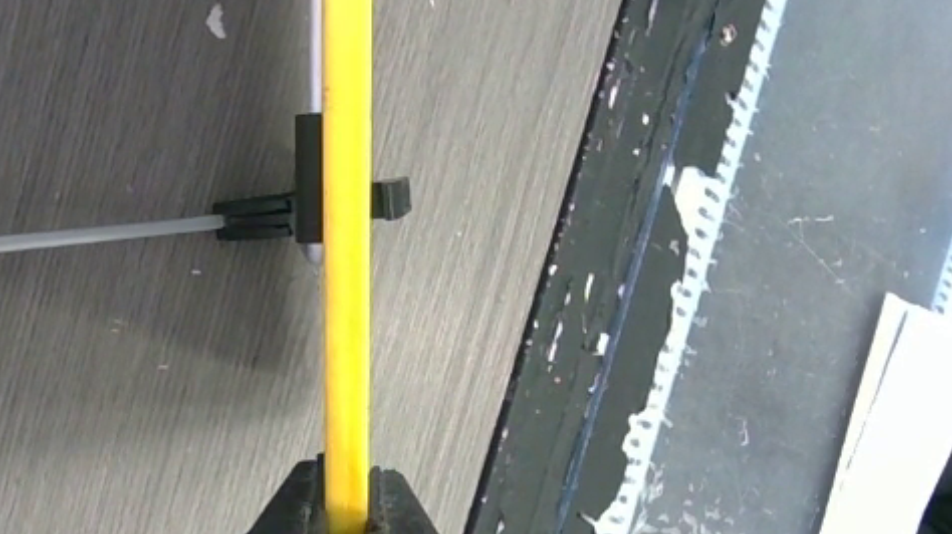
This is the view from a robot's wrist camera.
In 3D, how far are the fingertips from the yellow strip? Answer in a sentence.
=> The gap from the gripper tips to the yellow strip is around 0.062 metres.
